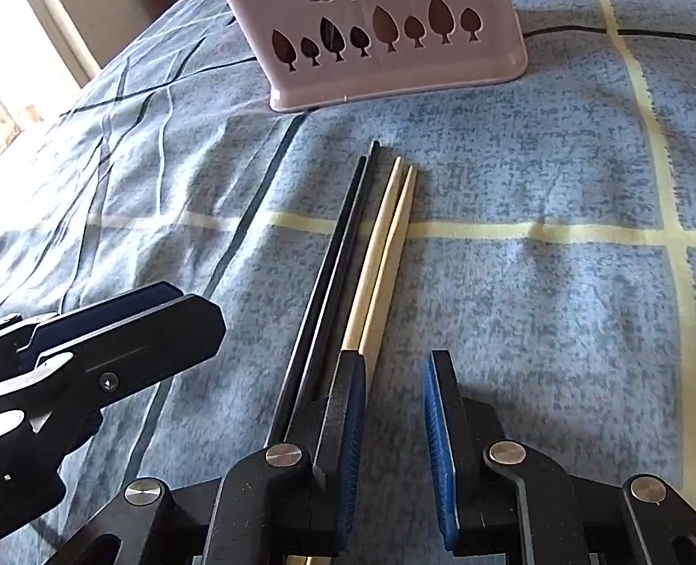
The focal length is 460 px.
By my estimate, the surface at (362, 244) is 17 cm from the camera.
Of the surface at (11, 202) and the surface at (680, 354), the one sitting further away is the surface at (11, 202).
Depth-wise, of the surface at (123, 226) and the surface at (182, 459), the nearer is the surface at (182, 459).
The camera is separated from the surface at (357, 229) by 17 cm.
By my estimate, the surface at (143, 140) is 28 cm from the camera.
The surface at (143, 140) lies at a distance from the surface at (182, 459) of about 22 cm.
distance from the surface at (123, 226) to the surface at (11, 202) is roughly 22 cm
